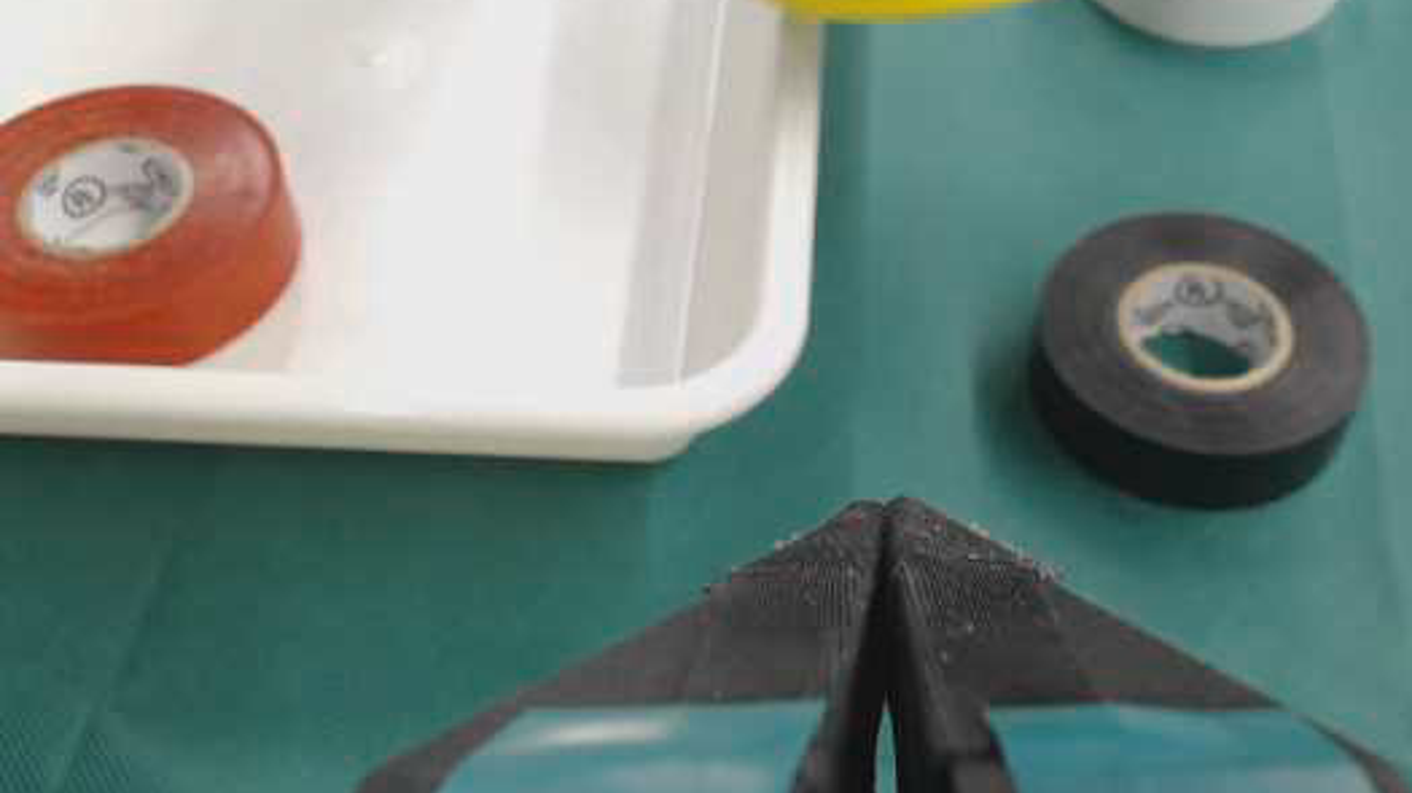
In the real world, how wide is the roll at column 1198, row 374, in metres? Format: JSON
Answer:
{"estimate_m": 0.060}
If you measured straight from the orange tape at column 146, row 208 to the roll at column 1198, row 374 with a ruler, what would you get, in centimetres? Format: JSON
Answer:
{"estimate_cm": 20.3}
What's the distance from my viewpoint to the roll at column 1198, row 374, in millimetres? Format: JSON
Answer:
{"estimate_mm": 329}
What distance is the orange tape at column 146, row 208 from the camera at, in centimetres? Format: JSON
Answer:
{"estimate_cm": 32.3}
